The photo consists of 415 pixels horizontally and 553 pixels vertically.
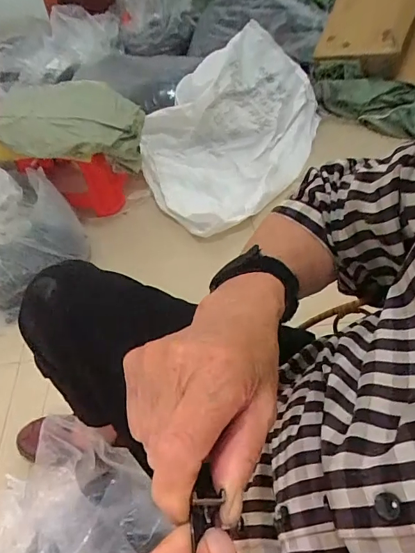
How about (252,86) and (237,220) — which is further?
(252,86)

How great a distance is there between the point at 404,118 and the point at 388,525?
158.9cm

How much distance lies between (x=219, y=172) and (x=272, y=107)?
1.093 ft

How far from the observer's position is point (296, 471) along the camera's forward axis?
11.10 inches

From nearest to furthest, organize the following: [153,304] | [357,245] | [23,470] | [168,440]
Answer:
[168,440] < [357,245] < [153,304] < [23,470]

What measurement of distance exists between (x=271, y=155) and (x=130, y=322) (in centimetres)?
107.4

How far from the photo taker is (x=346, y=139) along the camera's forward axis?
1.498 m

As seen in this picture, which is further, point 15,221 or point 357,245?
point 15,221

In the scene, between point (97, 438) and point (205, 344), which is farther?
point (97, 438)

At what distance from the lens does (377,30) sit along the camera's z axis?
148.9 cm

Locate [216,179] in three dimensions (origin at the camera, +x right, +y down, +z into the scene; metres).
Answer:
(0.029, -0.305, 1.352)

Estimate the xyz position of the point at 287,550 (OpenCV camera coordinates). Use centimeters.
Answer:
(5.0, 17.2, 27.0)

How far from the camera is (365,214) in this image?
32.3cm

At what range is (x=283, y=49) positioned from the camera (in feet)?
4.987

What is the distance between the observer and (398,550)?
19.0cm

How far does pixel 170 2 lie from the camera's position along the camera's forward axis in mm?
1569

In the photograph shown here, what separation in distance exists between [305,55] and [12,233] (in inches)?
47.48

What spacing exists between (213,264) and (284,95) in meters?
0.642

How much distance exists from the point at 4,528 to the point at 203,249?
37.54 inches

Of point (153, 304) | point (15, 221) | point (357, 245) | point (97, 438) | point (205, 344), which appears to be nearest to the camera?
point (205, 344)

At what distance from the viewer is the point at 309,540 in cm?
26.0

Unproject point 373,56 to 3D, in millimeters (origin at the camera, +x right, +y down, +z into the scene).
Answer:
(582, -770, 1507)

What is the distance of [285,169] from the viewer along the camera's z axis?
1361 mm
